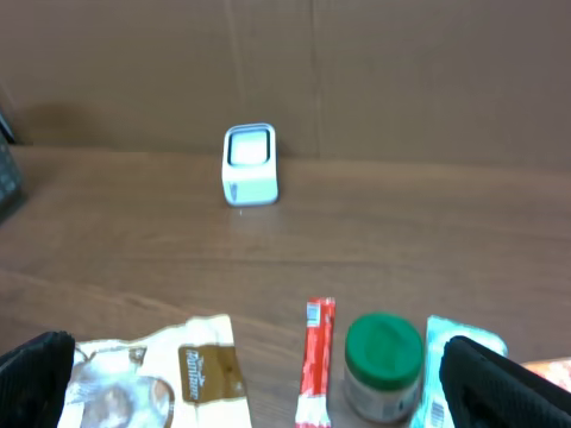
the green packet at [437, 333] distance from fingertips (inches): 14.9
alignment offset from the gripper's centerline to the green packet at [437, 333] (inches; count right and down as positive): (7.4, 8.5)
